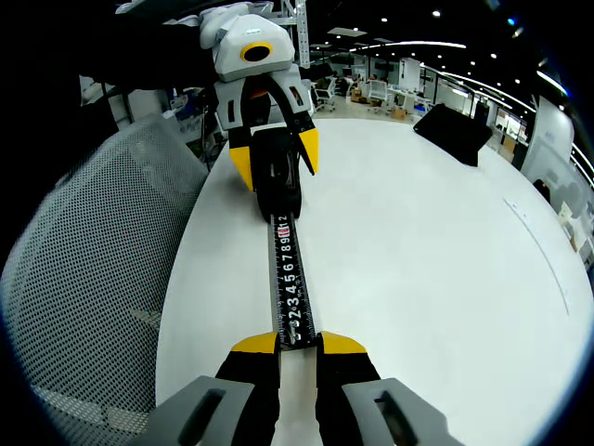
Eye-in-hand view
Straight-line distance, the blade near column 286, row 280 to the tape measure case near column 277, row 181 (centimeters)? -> 9.2 centimeters
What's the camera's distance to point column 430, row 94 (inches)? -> 124.9 inches
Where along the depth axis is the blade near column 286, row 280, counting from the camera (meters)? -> 0.147 meters
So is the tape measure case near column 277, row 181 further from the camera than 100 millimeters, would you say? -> Yes
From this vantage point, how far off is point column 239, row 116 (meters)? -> 0.168 meters
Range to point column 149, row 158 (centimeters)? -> 20.5 centimeters
